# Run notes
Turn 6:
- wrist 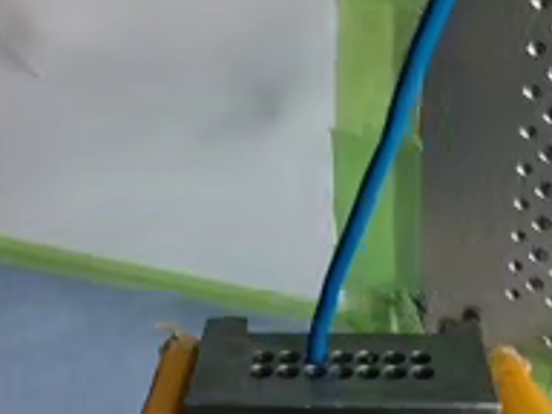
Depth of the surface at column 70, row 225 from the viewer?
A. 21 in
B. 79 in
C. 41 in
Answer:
A. 21 in
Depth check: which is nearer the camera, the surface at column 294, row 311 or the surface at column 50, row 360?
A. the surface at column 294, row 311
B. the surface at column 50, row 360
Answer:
A. the surface at column 294, row 311
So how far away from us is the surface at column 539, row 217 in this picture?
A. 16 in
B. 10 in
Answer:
A. 16 in
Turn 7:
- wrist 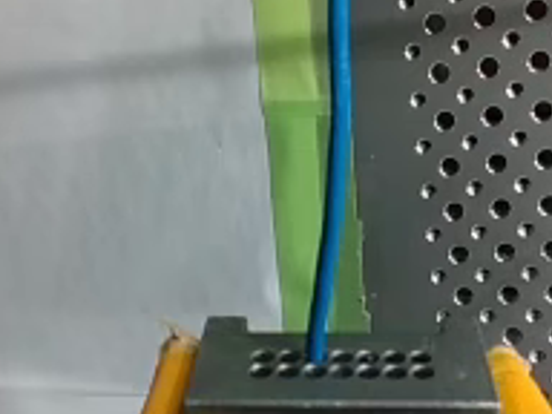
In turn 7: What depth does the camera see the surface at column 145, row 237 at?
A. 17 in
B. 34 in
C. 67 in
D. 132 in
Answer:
A. 17 in
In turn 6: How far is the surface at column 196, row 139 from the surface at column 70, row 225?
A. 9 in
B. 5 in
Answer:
B. 5 in
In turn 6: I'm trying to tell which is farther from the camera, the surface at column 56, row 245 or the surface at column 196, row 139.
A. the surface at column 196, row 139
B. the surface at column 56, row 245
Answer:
B. the surface at column 56, row 245
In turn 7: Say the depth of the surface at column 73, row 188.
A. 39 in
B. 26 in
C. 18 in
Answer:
C. 18 in
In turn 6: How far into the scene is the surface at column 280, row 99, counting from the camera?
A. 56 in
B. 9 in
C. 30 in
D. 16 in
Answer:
D. 16 in
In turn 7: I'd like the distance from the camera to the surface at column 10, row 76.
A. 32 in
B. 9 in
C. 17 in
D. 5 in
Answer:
C. 17 in
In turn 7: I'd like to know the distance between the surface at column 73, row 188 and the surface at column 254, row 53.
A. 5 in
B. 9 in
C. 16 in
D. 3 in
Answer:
A. 5 in
